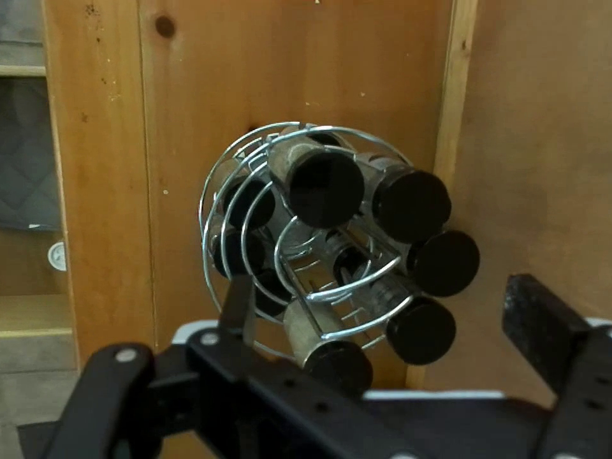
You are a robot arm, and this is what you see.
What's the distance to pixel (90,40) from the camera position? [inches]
16.0 in
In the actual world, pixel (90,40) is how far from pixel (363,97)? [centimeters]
25.7 cm
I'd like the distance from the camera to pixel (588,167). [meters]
0.321 m
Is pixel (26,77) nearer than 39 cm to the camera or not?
no
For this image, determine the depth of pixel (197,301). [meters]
0.492 m
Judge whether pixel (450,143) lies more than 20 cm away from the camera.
yes
